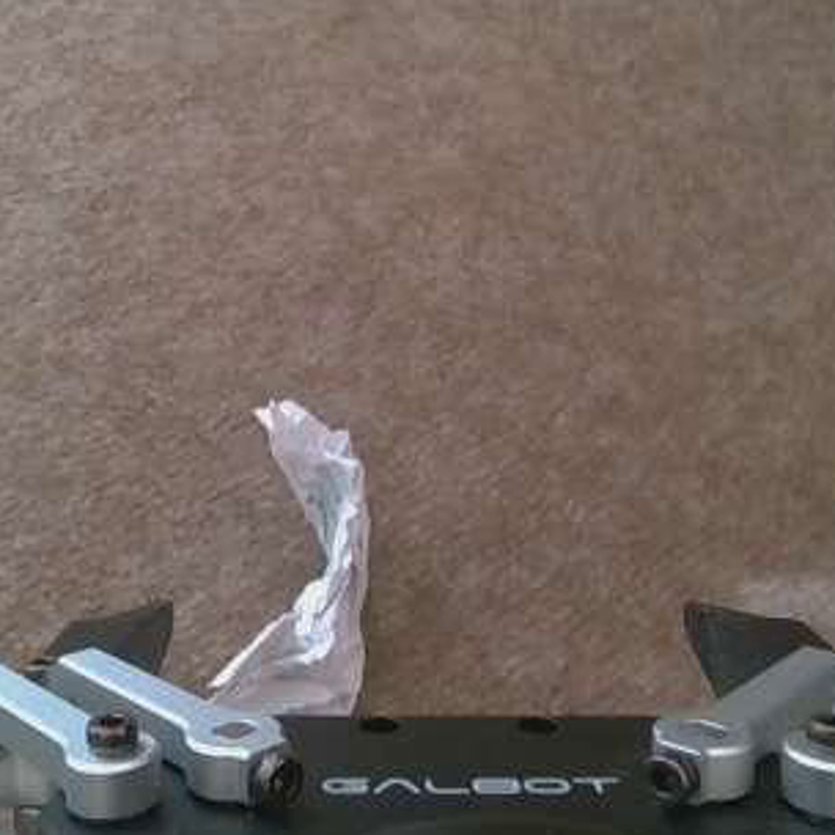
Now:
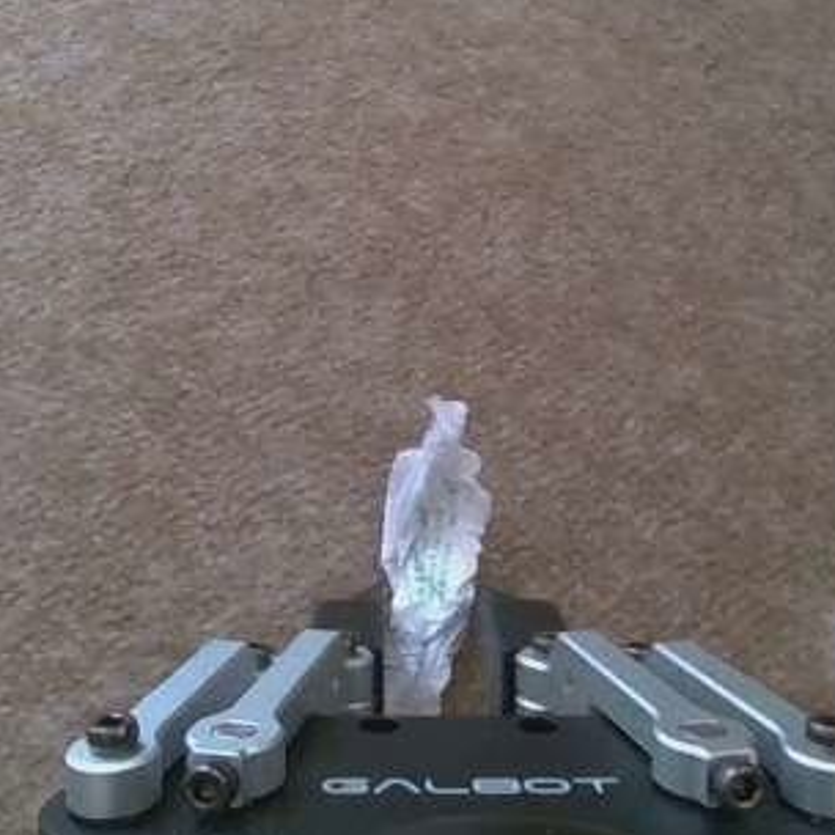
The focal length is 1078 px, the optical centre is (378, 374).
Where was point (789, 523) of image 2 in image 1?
[707, 504]
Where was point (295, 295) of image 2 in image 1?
[252, 308]
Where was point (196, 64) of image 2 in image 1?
[158, 95]
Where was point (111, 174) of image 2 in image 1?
[80, 200]
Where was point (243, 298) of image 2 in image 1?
[203, 312]
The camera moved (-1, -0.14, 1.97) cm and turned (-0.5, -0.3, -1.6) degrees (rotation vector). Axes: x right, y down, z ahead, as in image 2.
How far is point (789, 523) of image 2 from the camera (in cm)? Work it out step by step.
Same point in image 1: (707, 504)
Lens distortion: small
With the camera's turn undone = (707, 504) rotated by (0.5, 0.3, 1.6) degrees = (709, 504)
Parallax in x = 709 - 789 = -80 px
Pixels from centre = 709 - 378 = 331 px
Depth = (focal length * move right - pixels from centre * move ahead) / parallax = (1078 * (-1) - 331 * 1.97) / (-80) = (-1078 - 652.07) / (-80) = -1730.07 / (-80) = 21.6 cm
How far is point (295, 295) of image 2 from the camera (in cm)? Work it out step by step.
Same point in image 1: (252, 308)
Lens distortion: small
With the camera's turn undone = (252, 308) rotated by (0.5, 0.3, 1.6) degrees = (260, 295)
Parallax in x = 260 - 295 = -35 px
Pixels from centre = 260 - 378 = -118 px
Depth = (focal length * move right - pixels from centre * move ahead) / parallax = (1078 * (-1) - (-118) * 1.97) / (-35) = (-1078 - (-232.46)) / (-35) = -845.54 / (-35) = 24.2 cm
